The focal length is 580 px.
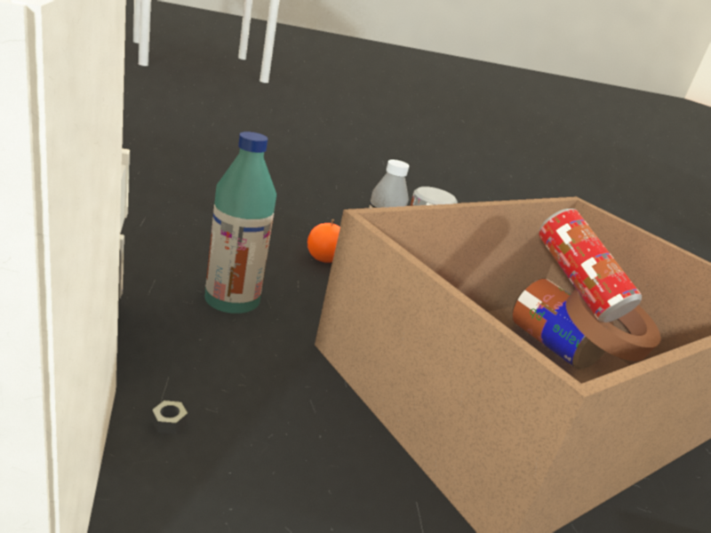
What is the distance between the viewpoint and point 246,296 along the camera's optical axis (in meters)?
0.680

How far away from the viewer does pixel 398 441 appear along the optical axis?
1.808 feet

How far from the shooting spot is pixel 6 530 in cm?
28.2

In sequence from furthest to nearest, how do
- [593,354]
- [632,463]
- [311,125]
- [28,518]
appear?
[311,125] > [593,354] > [632,463] > [28,518]

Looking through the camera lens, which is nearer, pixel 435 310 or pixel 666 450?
pixel 435 310

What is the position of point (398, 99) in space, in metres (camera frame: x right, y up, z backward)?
(0.162, 0.629, -2.160)

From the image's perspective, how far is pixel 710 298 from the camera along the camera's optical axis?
2.215 feet

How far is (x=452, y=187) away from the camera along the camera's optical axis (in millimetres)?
1311

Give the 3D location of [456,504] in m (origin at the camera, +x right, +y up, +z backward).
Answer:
(0.086, -0.204, -0.493)

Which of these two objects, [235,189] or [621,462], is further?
[235,189]

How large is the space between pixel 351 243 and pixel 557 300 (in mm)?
308

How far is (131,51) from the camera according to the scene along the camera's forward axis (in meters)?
1.899

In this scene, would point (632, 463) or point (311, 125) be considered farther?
point (311, 125)

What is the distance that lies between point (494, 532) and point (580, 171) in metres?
1.469

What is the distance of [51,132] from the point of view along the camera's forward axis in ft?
0.686

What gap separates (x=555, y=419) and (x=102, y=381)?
12.96 inches

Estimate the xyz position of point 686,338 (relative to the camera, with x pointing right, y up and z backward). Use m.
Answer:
(0.404, -0.088, -0.702)

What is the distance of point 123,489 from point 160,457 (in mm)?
40

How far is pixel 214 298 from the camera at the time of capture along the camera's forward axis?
2.229 ft

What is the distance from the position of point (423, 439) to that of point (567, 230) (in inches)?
12.22

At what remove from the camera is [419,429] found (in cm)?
52.4

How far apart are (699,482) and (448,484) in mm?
289

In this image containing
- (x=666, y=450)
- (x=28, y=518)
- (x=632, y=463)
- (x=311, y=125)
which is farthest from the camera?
(x=311, y=125)
